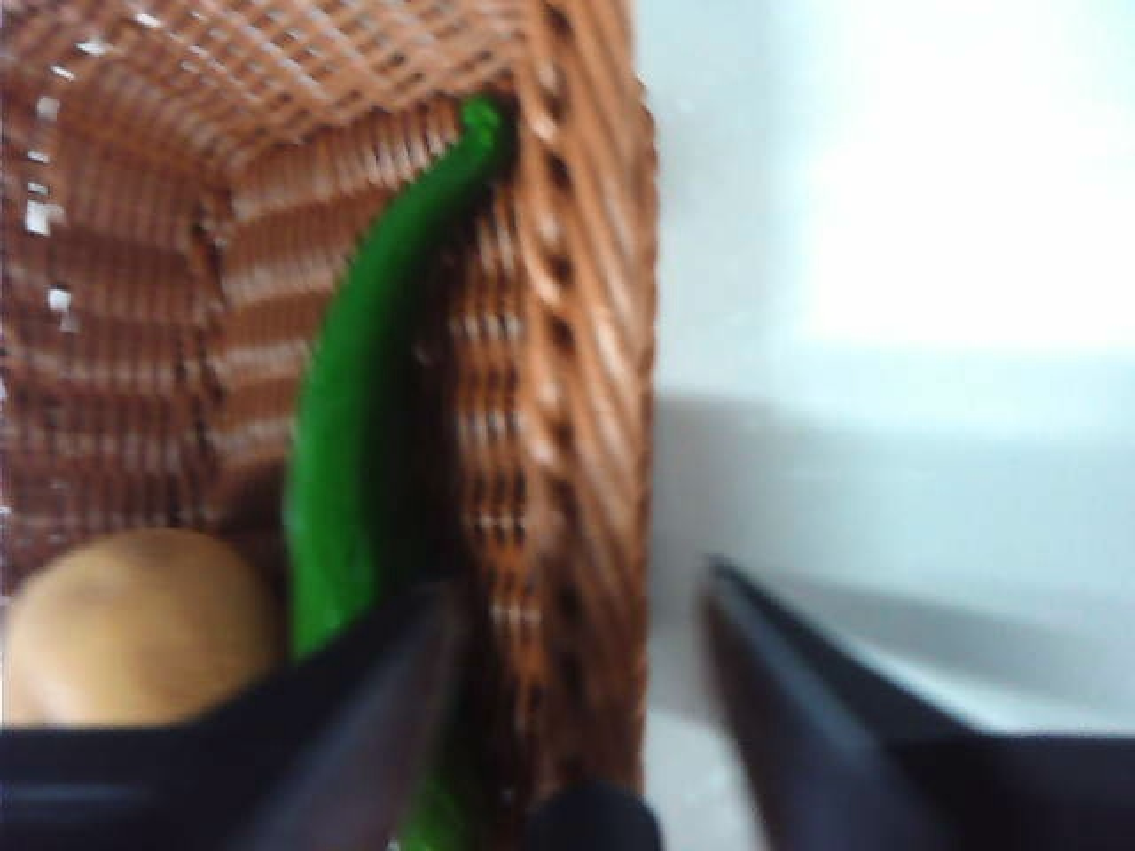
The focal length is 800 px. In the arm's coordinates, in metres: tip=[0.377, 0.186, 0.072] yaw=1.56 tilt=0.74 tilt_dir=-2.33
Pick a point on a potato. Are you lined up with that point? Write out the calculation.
Potato: pixel (148, 624)
Where the gripper would land if it went straight down: (588, 615)
Error right in the picture ≈ -0.091 m
Error up in the picture ≈ -0.008 m
Picture right, in the arm's axes = (cos(yaw), sin(yaw)) = (cos(1.56), sin(1.56)) = (0.011, 1.000)
Picture up, in the arm's axes = (-sin(yaw), cos(yaw)) = (-1.000, 0.011)
Move = error right × picture right + error up × picture up = -0.091 × (0.011, 1.000) + (-0.008) × (-1.000, 0.011) = (0.007, -0.091) m
New position = tip + move = (0.377, 0.186) + (0.007, -0.091) = (0.384, 0.095) m
Distance to move = √(0.007² + (-0.091)²) = 0.091 m
Lined up (within 0.02 m)? 0.091 ≥ 0.02, so no
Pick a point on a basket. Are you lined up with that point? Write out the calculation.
Basket: pixel (206, 149)
Where the gripper would land if it went straight down: (588, 615)
Error right in the picture ≈ -0.140 m
Error up in the picture ≈ 0.115 m
Picture right, in the arm's axes = (cos(yaw), sin(yaw)) = (cos(1.56), sin(1.56)) = (0.011, 1.000)
Picture up, in the arm's axes = (-sin(yaw), cos(yaw)) = (-1.000, 0.011)
Move = error right × picture right + error up × picture up = -0.140 × (0.011, 1.000) + 0.115 × (-1.000, 0.011) = (-0.117, -0.139) m
New position = tip + move = (0.377, 0.186) + (-0.117, -0.139) = (0.260, 0.047) m
Distance to move = √((-0.117)² + (-0.139)²) = 0.182 m
Lined up (within 0.02 m)? 0.182 ≥ 0.02, so no
